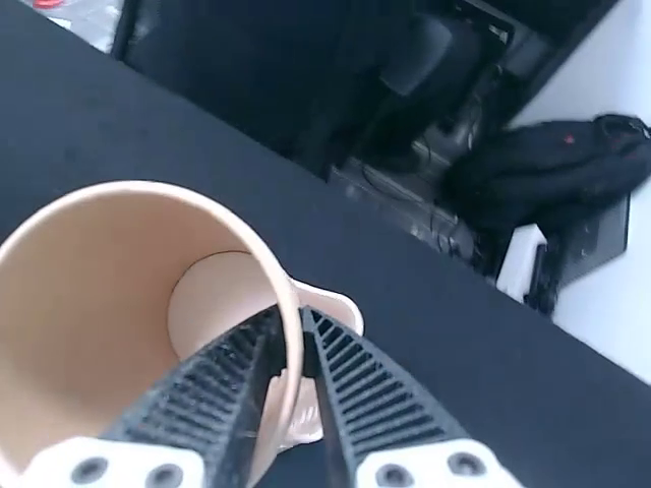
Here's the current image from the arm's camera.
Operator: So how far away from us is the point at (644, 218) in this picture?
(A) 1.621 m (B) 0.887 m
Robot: B
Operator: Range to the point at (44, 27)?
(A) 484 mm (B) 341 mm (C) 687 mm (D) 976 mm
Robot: A
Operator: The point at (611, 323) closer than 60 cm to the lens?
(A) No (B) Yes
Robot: A
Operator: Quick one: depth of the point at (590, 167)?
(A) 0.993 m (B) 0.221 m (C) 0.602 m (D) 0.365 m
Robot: A
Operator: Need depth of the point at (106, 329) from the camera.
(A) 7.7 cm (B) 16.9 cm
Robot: B
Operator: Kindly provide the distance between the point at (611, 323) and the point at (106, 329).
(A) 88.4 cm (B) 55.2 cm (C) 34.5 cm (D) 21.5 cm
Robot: A
